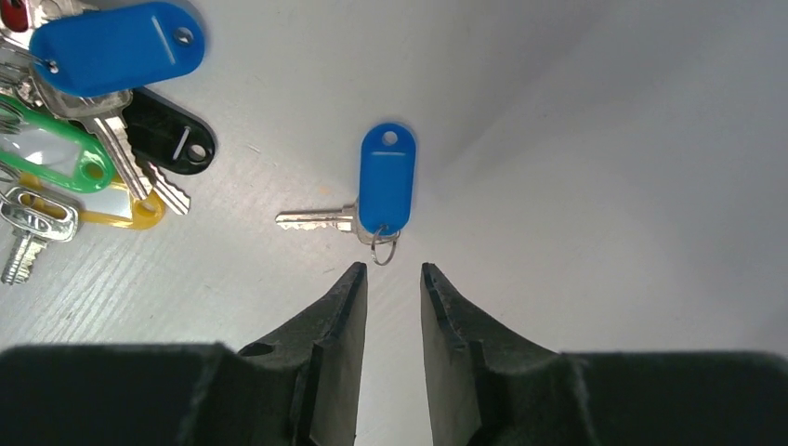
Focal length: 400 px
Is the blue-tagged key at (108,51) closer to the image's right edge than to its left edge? No.
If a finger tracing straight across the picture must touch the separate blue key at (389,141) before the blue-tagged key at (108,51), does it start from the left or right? Right.
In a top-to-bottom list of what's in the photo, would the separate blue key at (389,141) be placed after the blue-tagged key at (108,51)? Yes.
